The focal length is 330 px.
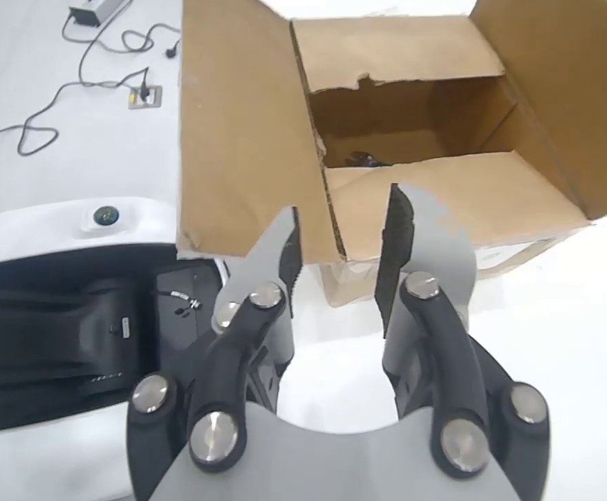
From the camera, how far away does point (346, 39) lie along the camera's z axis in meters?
0.335

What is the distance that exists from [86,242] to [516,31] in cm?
80.4

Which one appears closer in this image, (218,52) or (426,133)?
(218,52)

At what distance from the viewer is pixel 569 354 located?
0.370 metres

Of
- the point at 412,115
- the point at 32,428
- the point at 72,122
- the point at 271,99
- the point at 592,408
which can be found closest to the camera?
the point at 271,99

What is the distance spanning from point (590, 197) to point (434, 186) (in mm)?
140

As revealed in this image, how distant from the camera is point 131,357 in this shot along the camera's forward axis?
0.745 metres

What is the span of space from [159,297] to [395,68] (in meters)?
0.684

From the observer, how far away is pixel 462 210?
0.270 m

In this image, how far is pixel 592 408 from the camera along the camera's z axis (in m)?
0.349

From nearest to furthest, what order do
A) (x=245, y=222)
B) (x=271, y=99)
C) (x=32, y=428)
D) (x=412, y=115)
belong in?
1. (x=245, y=222)
2. (x=271, y=99)
3. (x=412, y=115)
4. (x=32, y=428)

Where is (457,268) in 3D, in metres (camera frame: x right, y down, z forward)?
(0.043, 0.006, 0.090)

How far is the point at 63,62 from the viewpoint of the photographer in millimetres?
1335

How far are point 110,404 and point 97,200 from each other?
40.4 cm

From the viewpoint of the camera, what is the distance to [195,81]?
0.759 ft

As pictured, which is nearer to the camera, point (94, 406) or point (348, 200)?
point (348, 200)

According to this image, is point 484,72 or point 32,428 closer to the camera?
point 484,72

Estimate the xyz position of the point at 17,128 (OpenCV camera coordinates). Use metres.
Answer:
(-1.029, -0.433, 1.219)

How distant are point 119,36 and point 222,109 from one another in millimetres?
1585

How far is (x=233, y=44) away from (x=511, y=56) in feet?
0.963

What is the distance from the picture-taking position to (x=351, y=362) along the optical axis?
377mm

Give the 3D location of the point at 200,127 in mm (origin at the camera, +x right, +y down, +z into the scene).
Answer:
(-69, -80, 219)

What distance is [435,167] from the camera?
1.014 ft
